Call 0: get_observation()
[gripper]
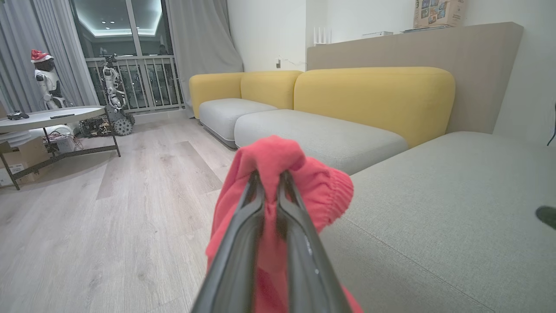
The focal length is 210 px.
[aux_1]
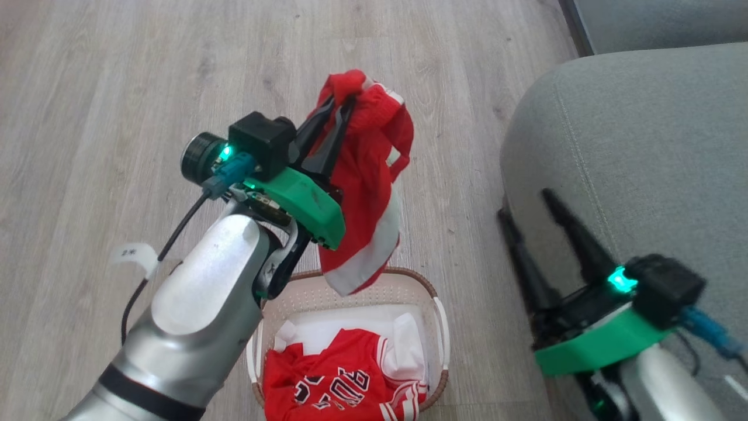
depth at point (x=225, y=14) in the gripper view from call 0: 349.2 centimeters.
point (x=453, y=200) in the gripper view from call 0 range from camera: 51.8 centimeters.
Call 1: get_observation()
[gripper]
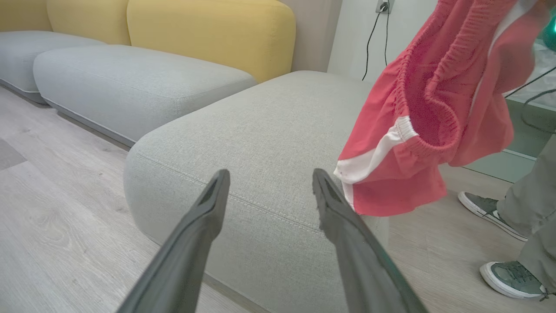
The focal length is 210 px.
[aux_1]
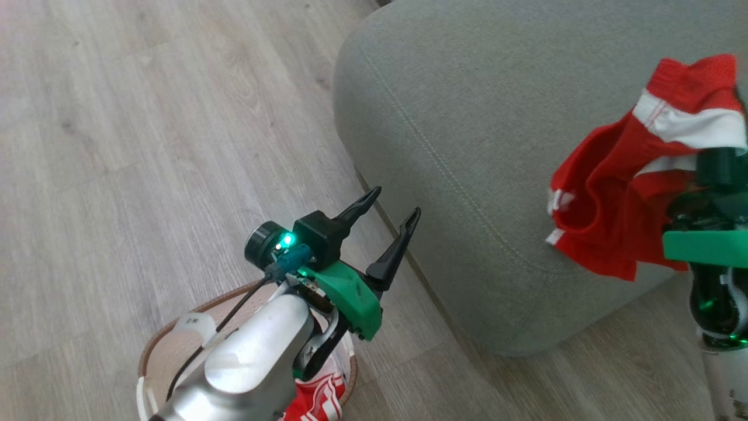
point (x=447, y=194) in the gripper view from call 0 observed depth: 53.9 centimeters.
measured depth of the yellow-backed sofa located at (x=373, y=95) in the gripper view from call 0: 130.9 centimeters.
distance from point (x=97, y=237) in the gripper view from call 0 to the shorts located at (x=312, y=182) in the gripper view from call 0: 130.5 centimeters.
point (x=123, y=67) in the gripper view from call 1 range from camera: 89.8 centimeters.
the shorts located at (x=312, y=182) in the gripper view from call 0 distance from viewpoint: 10.6 centimeters.
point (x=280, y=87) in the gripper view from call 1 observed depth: 82.9 centimeters.
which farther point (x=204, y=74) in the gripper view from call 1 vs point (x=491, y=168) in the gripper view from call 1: Point (x=491, y=168) in the gripper view from call 1.
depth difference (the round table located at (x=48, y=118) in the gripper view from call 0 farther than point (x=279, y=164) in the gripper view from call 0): 142.8 centimeters.
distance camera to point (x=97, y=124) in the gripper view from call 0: 266.3 centimeters.
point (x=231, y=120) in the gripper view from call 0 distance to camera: 187.7 centimeters.
